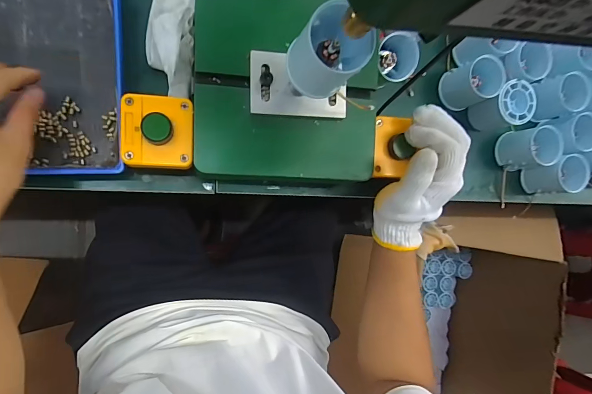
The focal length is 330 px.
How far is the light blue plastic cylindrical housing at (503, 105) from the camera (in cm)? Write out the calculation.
Endpoints: (473, 129), (533, 89)
Real span: about 9.5 cm
Span in the image = sqrt((533 - 473)^2 + (129 - 89)^2) = 72 px
Depth = focal length * real span / span in the image = 330 * 9.5 / 72 = 43.5 cm
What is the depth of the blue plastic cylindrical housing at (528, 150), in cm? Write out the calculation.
Endpoints: (493, 152), (564, 144)
Real span: about 9.5 cm
Span in the image = sqrt((564 - 493)^2 + (152 - 144)^2) = 71 px
Depth = focal length * real span / span in the image = 330 * 9.5 / 71 = 44.2 cm
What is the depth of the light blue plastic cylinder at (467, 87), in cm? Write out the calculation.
Endpoints: (439, 98), (504, 68)
Real span: about 9.3 cm
Span in the image = sqrt((504 - 439)^2 + (98 - 68)^2) = 72 px
Depth = focal length * real span / span in the image = 330 * 9.3 / 72 = 42.6 cm
